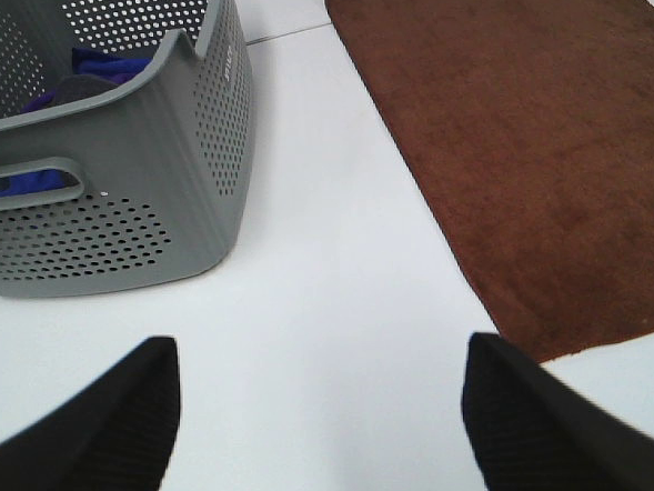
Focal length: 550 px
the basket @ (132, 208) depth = 37.7 cm
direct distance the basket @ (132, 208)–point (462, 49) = 39.5 cm
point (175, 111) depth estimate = 34.9 cm
